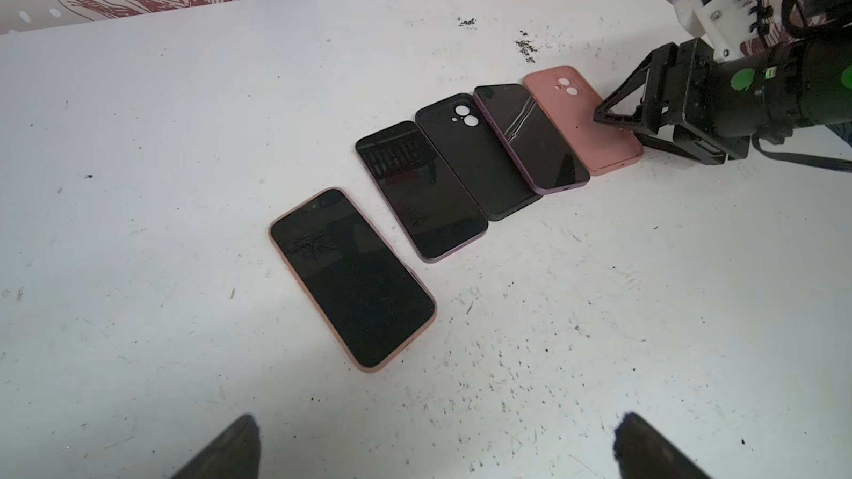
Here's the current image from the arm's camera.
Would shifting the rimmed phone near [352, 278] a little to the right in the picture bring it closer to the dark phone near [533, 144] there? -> Yes.
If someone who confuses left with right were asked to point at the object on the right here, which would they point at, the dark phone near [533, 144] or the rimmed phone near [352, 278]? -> The rimmed phone.
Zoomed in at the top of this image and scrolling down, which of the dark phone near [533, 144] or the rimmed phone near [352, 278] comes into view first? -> The dark phone.
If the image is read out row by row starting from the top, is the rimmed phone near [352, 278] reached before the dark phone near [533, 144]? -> No.
